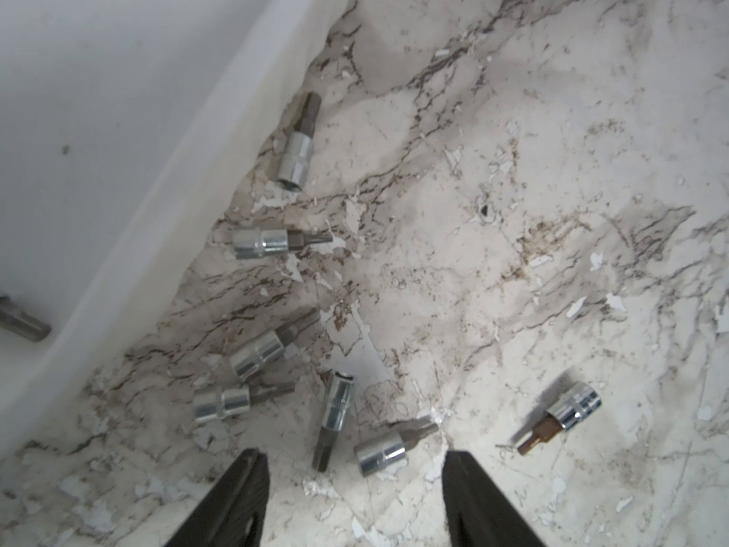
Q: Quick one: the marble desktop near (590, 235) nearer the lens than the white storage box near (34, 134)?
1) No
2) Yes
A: 1
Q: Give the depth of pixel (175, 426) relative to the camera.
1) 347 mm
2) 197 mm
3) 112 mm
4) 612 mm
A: 3
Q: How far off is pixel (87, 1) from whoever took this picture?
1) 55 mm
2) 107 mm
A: 2
